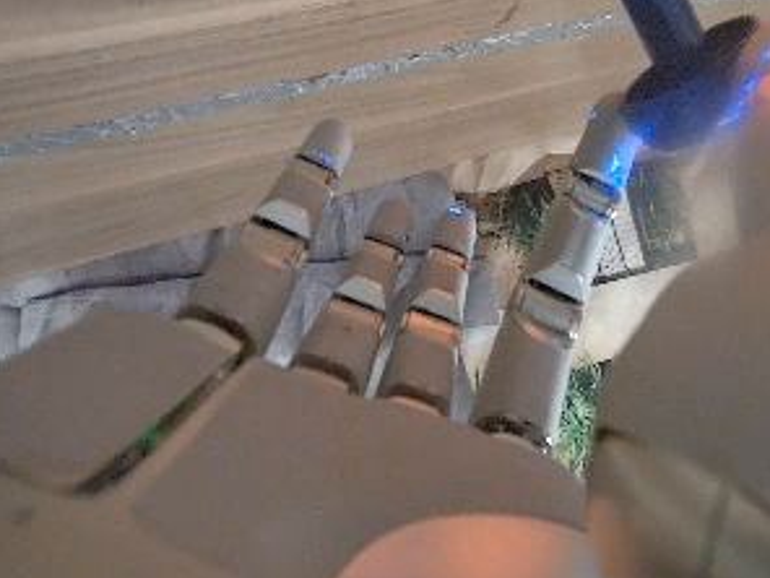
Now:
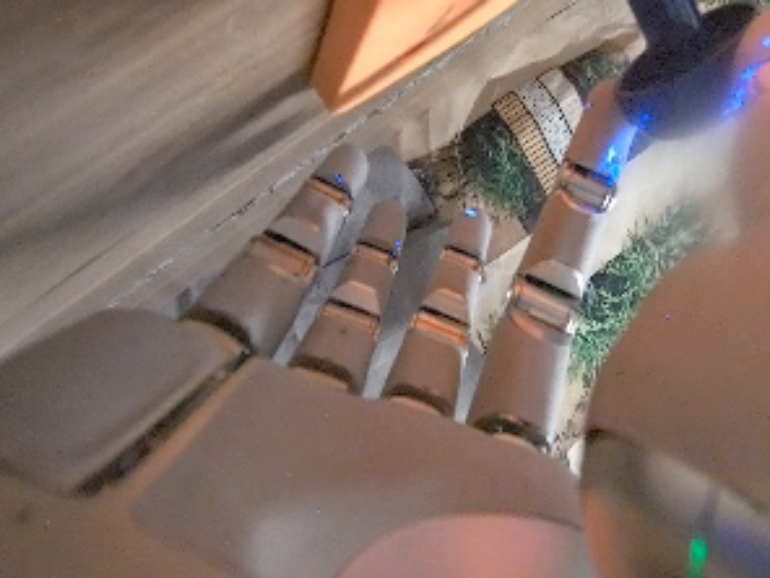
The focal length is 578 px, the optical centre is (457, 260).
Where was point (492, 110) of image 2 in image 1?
[543, 178]
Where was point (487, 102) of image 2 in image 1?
[540, 170]
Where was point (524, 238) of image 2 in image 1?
hidden
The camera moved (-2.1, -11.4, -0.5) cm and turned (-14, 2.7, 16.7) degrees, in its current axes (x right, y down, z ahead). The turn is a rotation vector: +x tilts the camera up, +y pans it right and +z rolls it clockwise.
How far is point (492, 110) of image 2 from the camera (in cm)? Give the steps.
In image 1: (543, 178)
Lens distortion: small, but non-square pixels can throw off triangulation
Estimated depth: about 62.4 cm
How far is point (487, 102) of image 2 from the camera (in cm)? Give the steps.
In image 1: (540, 170)
Lens distortion: small, but non-square pixels can throw off triangulation
Estimated depth: about 62.5 cm
